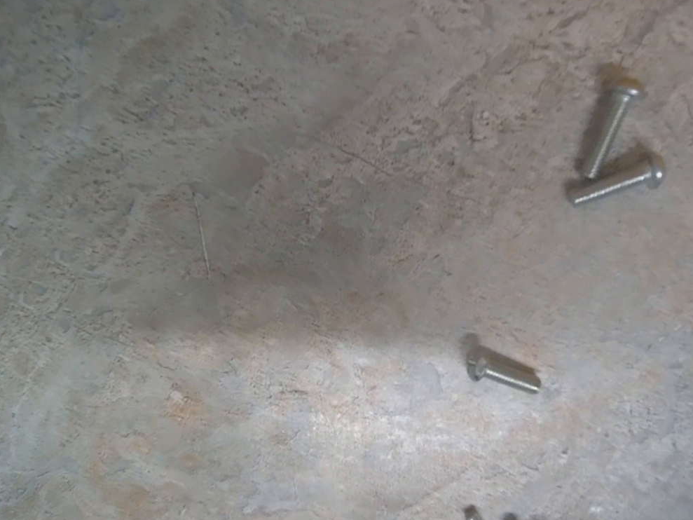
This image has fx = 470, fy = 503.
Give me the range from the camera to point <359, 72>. Around 0.135 m.
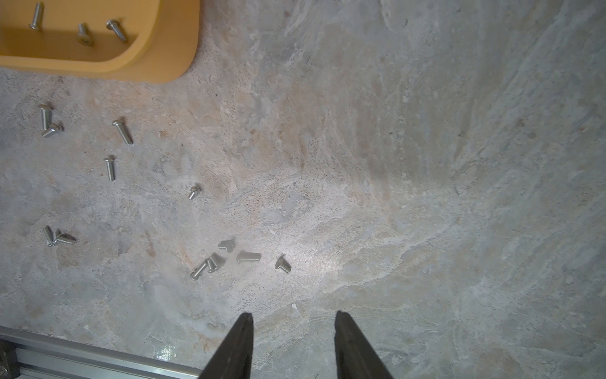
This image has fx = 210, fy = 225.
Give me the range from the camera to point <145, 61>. Around 0.150 m.
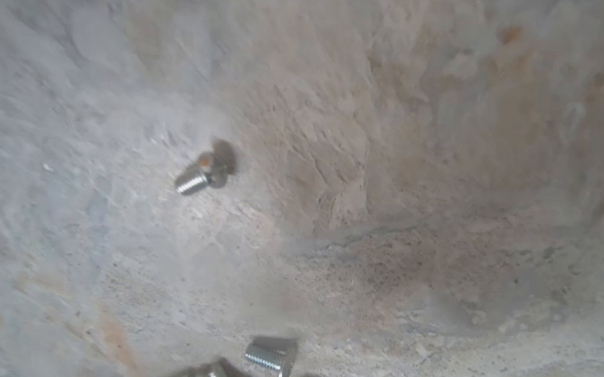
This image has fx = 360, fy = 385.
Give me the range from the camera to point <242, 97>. Around 0.097 m.
